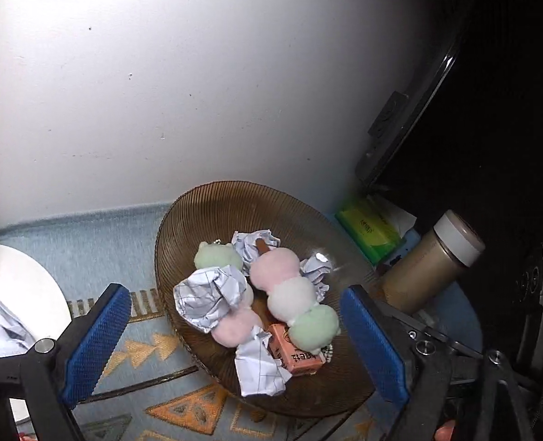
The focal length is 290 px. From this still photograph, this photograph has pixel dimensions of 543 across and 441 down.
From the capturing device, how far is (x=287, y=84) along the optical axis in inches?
10.75

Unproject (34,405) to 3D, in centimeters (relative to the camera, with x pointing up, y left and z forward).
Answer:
(-4.6, 5.4, 3.9)

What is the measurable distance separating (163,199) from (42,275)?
6.05 inches

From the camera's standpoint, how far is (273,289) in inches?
10.86

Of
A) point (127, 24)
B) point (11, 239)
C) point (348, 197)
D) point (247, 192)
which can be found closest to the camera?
point (127, 24)

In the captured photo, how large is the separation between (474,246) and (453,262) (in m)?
0.030

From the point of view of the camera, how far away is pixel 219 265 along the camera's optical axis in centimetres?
28.2

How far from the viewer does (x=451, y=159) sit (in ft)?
1.005

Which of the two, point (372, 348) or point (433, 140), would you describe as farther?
point (433, 140)

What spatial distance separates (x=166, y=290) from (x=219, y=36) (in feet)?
0.684

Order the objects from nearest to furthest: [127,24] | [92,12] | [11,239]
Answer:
[92,12], [127,24], [11,239]

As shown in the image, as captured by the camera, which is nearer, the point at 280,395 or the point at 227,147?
the point at 280,395

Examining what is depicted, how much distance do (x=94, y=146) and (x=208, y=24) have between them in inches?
5.42

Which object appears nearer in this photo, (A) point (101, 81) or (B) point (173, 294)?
(A) point (101, 81)

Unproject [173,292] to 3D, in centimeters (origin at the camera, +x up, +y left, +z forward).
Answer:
(-6.0, 8.0, 22.0)

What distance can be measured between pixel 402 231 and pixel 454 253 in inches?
11.09

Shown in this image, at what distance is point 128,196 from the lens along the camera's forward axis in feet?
0.857

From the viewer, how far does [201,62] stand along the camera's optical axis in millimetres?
203

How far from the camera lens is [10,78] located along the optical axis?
4.42 inches

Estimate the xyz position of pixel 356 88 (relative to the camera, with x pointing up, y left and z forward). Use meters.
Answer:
(0.172, -0.118, 0.341)

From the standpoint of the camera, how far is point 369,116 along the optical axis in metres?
0.406

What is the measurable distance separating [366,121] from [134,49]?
354 millimetres

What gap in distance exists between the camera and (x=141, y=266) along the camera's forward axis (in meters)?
0.267
